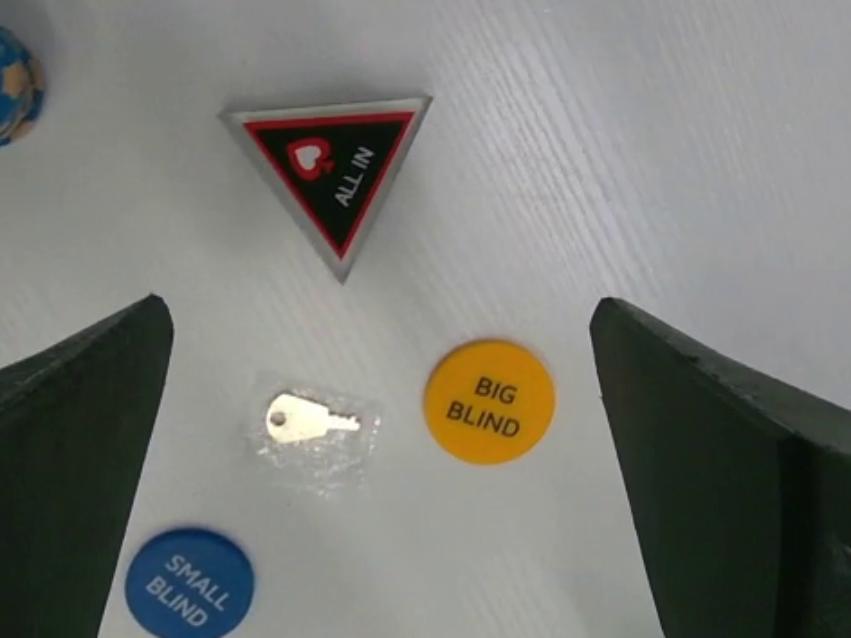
the round blue button at pixel (190, 584) offset left or right:
left: 7.7 centimetres
TCP to the yellow button at pixel (491, 395) along tool axis:
3.7 centimetres
the yellow button at pixel (491, 395) left or right of hand:
right
